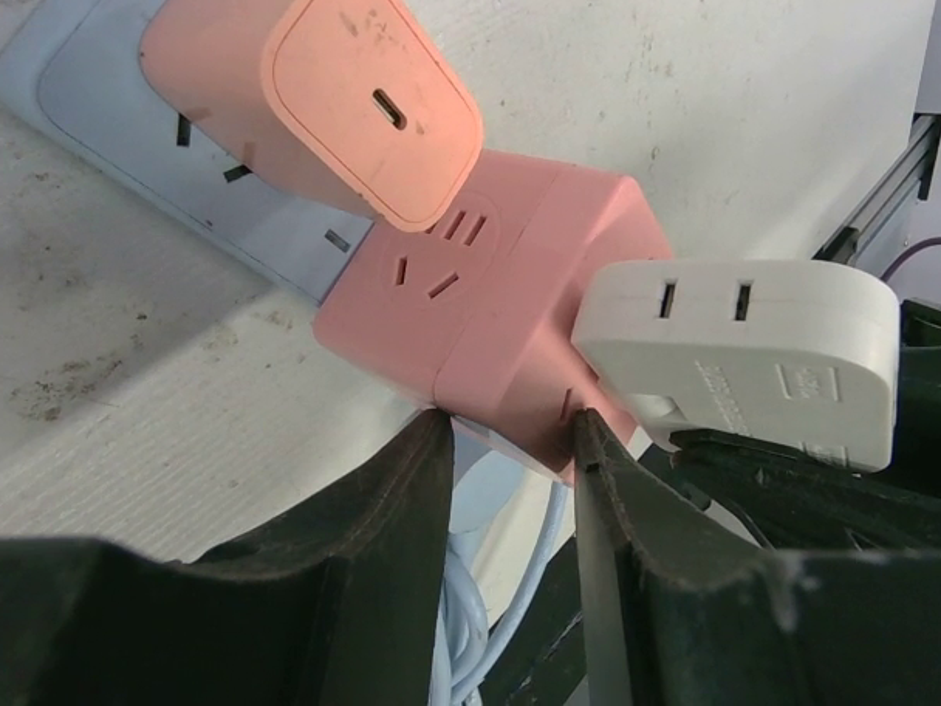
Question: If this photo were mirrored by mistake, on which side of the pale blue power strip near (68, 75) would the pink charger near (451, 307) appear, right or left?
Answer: left

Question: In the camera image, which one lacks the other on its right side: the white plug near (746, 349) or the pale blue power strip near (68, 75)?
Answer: the white plug

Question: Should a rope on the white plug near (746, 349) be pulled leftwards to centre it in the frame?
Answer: yes

